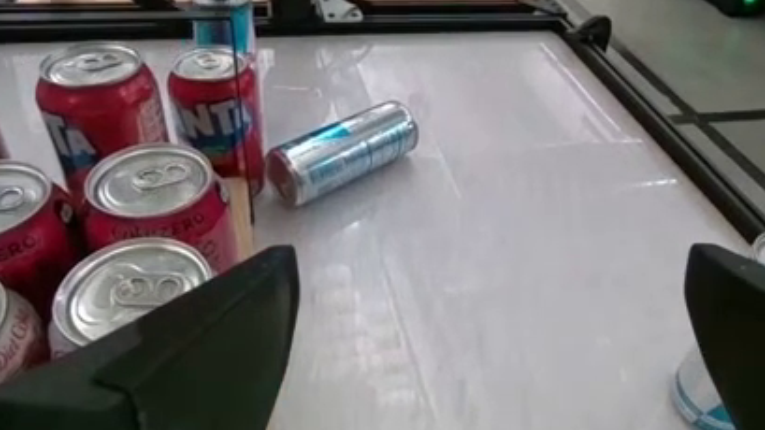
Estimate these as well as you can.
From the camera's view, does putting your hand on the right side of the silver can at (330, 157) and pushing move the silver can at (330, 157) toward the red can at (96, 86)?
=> Yes.
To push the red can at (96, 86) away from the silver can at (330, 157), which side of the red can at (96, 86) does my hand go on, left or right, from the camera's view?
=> Right.
